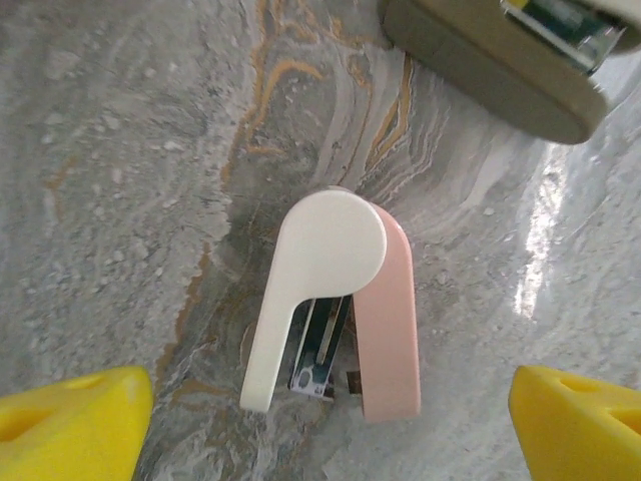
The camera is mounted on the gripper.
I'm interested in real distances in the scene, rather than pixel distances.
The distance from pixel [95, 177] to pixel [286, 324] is 7 centimetres.
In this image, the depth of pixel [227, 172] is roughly 12 centimetres.
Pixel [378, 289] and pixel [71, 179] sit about 10 centimetres from each other.
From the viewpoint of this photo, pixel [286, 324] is 10 centimetres away.
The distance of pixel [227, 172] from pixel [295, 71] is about 4 centimetres.
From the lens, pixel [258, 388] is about 10 centimetres away.
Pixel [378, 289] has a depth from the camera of 10 centimetres.
